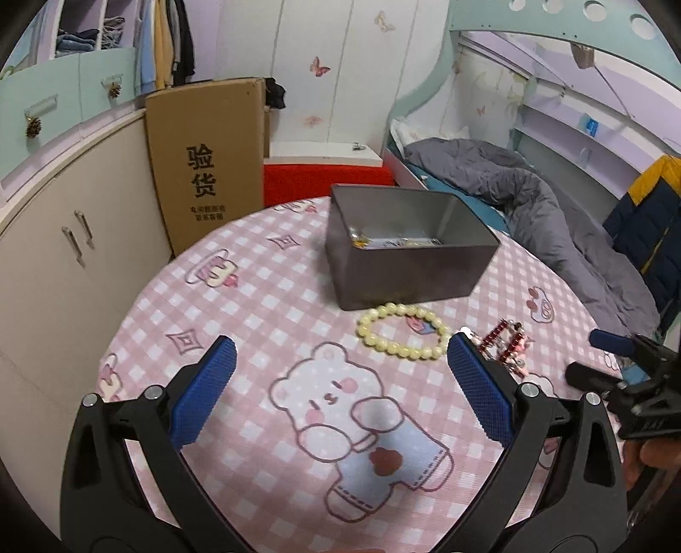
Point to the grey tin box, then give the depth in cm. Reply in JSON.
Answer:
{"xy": [409, 272], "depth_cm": 20.0}

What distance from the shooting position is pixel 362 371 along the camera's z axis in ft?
0.585

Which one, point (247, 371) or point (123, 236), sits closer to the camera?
point (247, 371)

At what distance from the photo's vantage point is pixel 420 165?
1.308 m

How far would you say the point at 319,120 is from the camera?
4.804ft

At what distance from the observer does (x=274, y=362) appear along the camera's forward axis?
173 millimetres

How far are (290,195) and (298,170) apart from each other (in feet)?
0.497

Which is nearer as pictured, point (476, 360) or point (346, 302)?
point (476, 360)

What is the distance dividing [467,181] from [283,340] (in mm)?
1251

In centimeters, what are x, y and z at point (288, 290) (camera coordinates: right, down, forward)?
(-4.7, 2.4, 22.5)

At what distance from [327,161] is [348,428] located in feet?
4.535

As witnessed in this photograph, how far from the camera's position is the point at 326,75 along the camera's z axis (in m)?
1.269

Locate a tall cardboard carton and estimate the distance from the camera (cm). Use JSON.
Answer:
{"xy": [204, 166], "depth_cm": 84.3}

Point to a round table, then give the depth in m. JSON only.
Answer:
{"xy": [264, 298], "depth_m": 0.214}

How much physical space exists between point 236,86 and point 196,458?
0.935 meters

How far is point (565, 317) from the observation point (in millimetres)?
241

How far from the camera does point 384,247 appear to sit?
17.8 cm

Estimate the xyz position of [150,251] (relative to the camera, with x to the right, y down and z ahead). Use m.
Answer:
(-0.776, -0.048, 0.852)

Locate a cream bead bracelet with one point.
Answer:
[402,332]

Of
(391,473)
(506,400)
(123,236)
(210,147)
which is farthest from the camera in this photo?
(210,147)

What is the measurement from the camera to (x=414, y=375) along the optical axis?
17.9 cm
